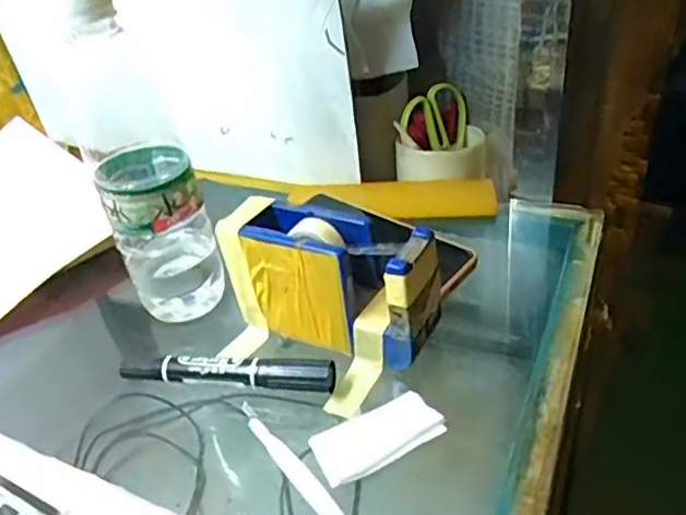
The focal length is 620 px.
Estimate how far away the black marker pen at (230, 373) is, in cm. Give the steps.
Opposite edges: (119, 371), (335, 376)
Actual span across the view ~ 13.5 cm
Span in pixels = sqrt((335 - 119)**2 + (376 - 371)**2) = 216 px
Depth = focal length * actual span / span in pixels = 620 * 13.5 / 216 = 38.8 cm
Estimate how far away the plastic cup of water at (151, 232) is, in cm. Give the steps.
Opposite edges: (134, 146), (191, 320)
Actual span across the view ~ 13.1 cm
Span in pixels = sqrt((191 - 134)**2 + (320 - 146)**2) = 183 px
Depth = focal length * actual span / span in pixels = 620 * 13.1 / 183 = 44.4 cm
